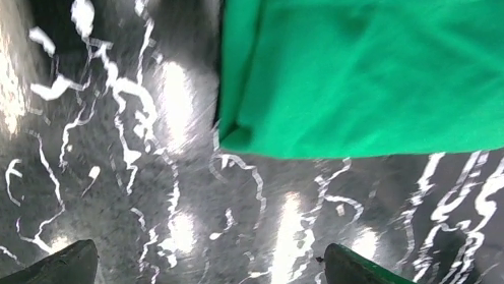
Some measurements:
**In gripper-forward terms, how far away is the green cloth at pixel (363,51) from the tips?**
about 8.8 centimetres

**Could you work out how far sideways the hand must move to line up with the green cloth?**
right by 7.0 centimetres

